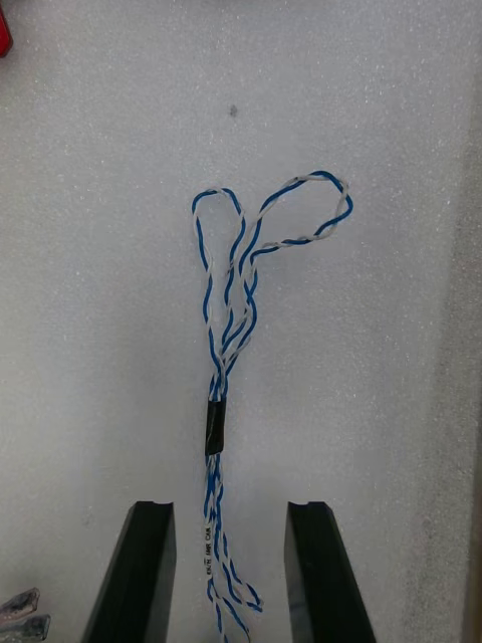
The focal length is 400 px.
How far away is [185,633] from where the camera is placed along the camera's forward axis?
0.151 metres

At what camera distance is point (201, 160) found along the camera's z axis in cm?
11.6

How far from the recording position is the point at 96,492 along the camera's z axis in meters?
0.140

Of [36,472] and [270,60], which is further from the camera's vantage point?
[36,472]

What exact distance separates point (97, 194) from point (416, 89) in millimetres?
96

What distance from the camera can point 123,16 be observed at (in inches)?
4.26

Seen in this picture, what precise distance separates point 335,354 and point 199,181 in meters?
0.068

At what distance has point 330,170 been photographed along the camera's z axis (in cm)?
11.5

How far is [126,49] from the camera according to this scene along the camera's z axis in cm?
11.0

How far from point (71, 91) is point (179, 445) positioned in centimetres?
11.4

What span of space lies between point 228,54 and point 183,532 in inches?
6.12

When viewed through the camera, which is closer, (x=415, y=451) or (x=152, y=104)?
(x=152, y=104)

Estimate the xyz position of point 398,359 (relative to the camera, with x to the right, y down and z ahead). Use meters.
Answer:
(0.053, 0.012, 0.127)

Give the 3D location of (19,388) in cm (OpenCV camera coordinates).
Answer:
(-7.2, 2.3, 13.3)

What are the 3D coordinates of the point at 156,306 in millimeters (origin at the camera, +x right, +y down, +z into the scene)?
(-24, -4, 125)

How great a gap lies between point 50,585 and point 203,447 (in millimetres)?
83

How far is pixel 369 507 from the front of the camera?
0.456ft

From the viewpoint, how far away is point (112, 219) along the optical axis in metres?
0.120

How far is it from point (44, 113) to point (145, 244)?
0.047 meters

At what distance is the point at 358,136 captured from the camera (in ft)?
0.372
